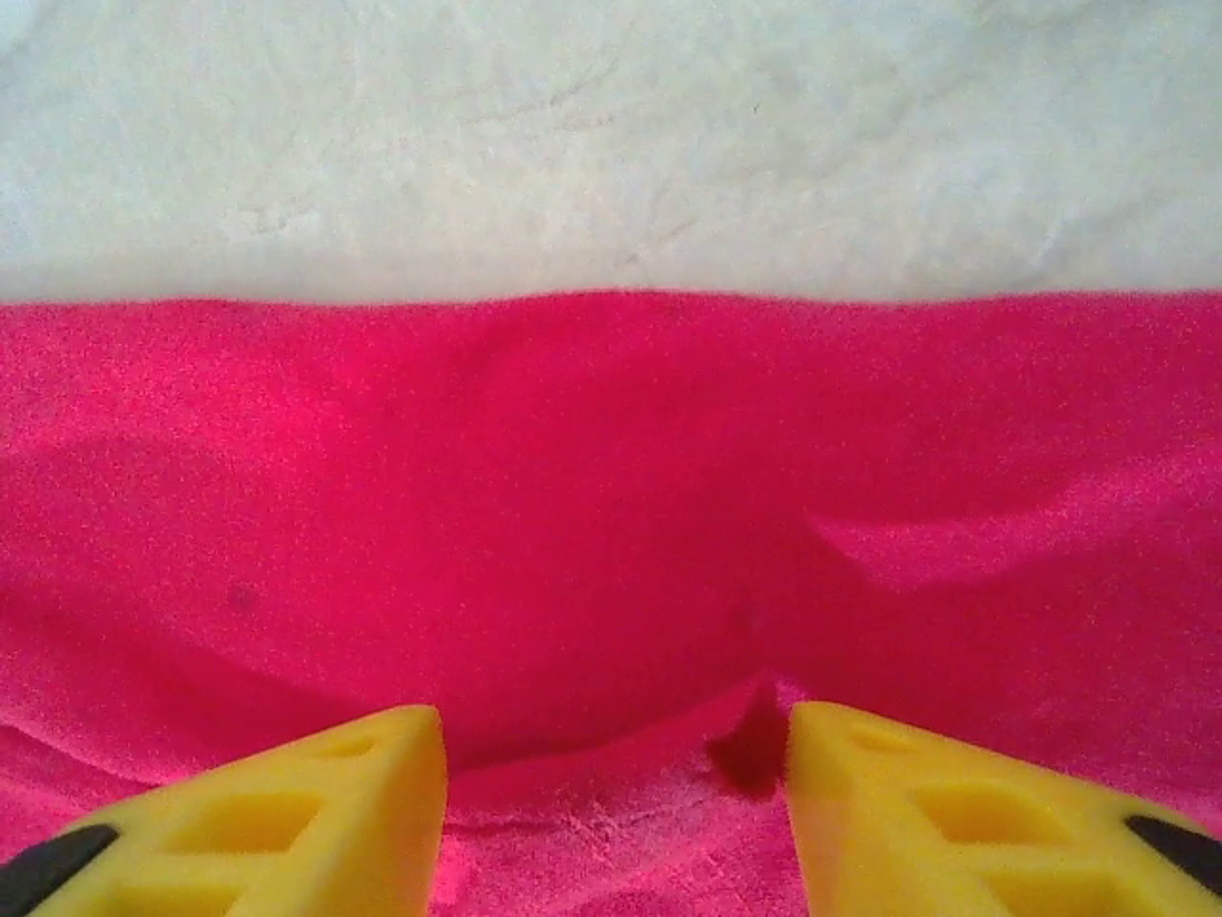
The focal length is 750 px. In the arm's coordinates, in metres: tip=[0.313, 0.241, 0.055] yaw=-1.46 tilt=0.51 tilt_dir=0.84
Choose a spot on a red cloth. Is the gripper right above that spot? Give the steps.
Red cloth: pixel (600, 524)
Spot straight below the gripper: (677, 665)
Error right in the picture ≈ -0.014 m
Error up in the picture ≈ 0.022 m
Picture right, in the arm's axes = (cos(yaw), sin(yaw)) = (cos(-1.46), sin(-1.46)) = (0.111, -0.994)
Picture up, in the arm's axes = (-sin(yaw), cos(yaw)) = (0.994, 0.111)
Move = error right × picture right + error up × picture up = -0.014 × (0.111, -0.994) + 0.022 × (0.994, 0.111) = (0.020, 0.016) m
Goal = tip + move = (0.313, 0.241) + (0.020, 0.016) = (0.333, 0.257) m
Length of the move = √(0.020² + 0.016²) = 0.026 m
Lined up (within 0.02 m)? 0.026 ≥ 0.02, so no
